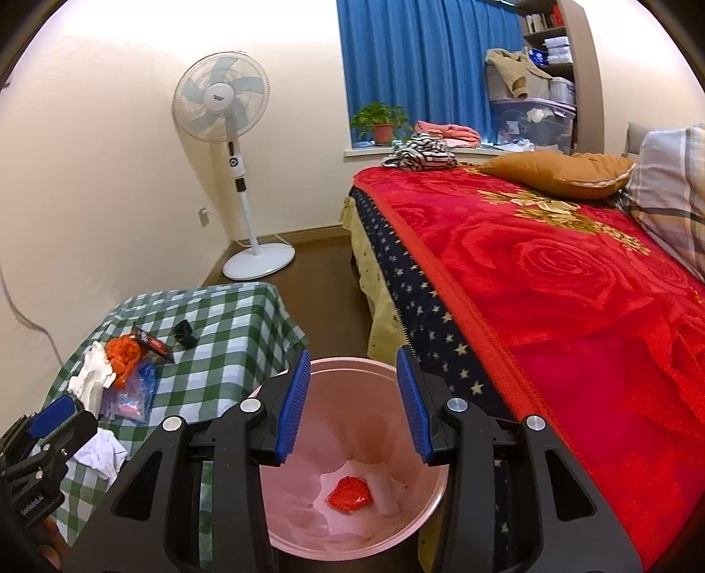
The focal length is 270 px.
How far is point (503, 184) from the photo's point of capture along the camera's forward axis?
2.052 ft

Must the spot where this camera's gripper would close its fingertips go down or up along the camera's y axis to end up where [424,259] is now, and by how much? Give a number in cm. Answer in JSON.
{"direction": "up", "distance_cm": 7.2}

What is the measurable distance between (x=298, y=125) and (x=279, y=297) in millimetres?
1127

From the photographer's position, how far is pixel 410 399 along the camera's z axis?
0.293 ft

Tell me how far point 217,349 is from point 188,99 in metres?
1.118

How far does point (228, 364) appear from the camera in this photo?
0.342 meters

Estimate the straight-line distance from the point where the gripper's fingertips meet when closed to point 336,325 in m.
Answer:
0.852

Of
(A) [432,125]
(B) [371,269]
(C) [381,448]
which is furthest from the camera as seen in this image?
(A) [432,125]

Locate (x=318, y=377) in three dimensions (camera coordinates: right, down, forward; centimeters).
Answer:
(-4.6, 11.8, 35.1)

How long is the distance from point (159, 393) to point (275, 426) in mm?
364

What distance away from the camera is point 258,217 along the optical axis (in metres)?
1.482

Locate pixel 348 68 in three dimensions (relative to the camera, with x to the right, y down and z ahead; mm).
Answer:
(-28, -1670, 1547)

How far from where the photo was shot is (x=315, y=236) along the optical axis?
1.588m

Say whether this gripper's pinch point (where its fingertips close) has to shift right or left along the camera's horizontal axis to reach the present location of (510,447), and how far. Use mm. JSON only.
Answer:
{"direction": "right", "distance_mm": 46}

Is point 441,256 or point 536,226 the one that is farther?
point 536,226

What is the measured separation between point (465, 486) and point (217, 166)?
5.426 ft

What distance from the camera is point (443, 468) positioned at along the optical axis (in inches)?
8.26

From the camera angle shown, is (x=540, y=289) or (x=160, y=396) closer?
(x=540, y=289)

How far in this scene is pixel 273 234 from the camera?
1550 mm

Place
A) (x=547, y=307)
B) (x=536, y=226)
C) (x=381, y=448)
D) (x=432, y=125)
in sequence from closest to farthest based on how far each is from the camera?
(x=547, y=307), (x=536, y=226), (x=381, y=448), (x=432, y=125)

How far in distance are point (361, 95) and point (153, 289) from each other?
1.902 m

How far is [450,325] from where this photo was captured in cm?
23.6

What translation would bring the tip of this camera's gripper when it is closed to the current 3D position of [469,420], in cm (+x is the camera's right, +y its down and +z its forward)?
(3.3, 0.2, -6.2)

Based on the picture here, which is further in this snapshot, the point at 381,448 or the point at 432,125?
the point at 432,125

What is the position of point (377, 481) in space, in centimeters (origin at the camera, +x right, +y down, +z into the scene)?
(4.8, 36.7, 42.0)

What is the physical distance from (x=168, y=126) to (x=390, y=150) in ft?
3.811

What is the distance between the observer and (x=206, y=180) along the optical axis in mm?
1208
